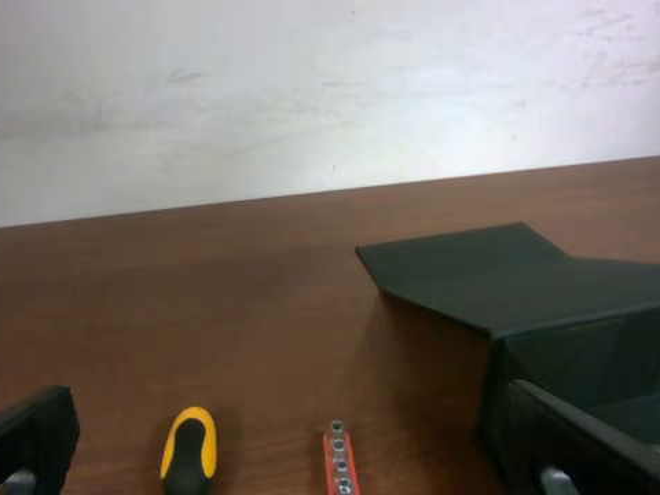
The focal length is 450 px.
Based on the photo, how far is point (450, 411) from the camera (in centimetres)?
30.5

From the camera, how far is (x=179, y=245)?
0.505 m

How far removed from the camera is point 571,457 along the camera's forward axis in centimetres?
7.6

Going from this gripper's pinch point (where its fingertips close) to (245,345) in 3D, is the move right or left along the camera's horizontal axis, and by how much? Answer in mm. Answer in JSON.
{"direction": "left", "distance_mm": 60}

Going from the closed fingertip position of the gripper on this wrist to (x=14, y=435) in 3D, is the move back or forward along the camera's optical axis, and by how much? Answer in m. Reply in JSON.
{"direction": "back", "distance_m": 0.025}

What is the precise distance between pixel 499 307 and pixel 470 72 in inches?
16.00

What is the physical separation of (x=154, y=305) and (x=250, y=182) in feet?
0.822

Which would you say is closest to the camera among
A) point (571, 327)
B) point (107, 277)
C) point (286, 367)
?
point (571, 327)

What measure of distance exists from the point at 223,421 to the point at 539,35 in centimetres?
60.1

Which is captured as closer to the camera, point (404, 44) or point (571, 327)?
point (571, 327)

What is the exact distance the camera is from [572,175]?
66.7cm

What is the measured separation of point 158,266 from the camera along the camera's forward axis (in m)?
0.466

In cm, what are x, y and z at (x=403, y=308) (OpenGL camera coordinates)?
(6.4, -5.4, -40.2)

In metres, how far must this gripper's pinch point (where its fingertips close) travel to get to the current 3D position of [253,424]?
0.219

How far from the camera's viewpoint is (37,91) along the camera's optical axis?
490mm

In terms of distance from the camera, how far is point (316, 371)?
1.098 ft

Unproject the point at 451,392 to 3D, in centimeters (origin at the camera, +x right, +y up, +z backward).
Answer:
(8.4, -10.1, -31.9)

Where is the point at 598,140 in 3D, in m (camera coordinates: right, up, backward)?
(0.396, 0.158, -0.694)

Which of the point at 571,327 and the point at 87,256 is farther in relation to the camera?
the point at 87,256

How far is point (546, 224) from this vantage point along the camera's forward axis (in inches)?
21.15

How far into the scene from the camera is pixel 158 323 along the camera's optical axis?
1.252ft

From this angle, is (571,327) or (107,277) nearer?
(571,327)

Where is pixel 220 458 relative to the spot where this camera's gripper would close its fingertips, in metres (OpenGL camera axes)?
(-0.058, -0.097, -0.176)

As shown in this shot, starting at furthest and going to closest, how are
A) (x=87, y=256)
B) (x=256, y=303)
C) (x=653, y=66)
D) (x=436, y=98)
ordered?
(x=653, y=66) > (x=436, y=98) > (x=87, y=256) > (x=256, y=303)

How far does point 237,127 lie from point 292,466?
0.423 metres

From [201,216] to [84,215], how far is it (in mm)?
161
